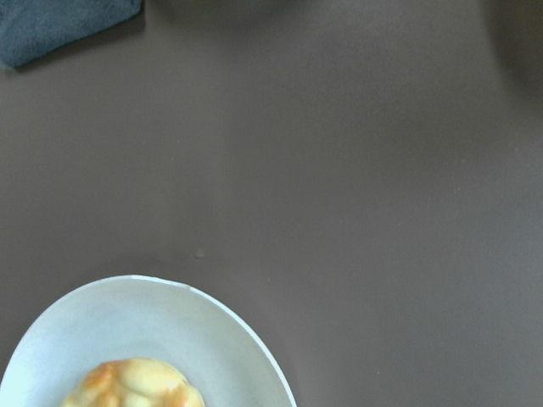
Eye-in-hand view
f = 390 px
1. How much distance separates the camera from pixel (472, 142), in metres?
0.219 metres
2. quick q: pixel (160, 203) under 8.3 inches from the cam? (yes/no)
no
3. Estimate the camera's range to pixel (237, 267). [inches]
9.7 inches
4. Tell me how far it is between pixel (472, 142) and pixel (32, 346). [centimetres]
29.8 centimetres
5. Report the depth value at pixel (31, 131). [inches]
11.6 inches
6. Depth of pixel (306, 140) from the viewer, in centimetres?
24.2 centimetres
